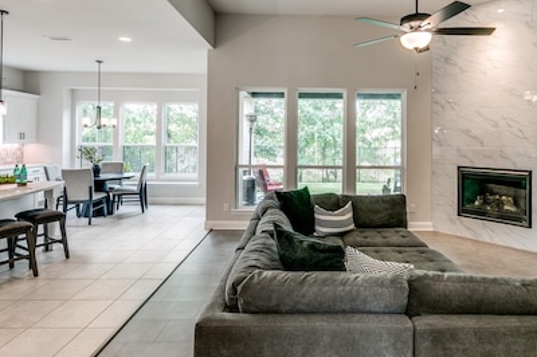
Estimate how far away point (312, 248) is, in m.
1.903
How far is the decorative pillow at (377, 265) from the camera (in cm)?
184.5
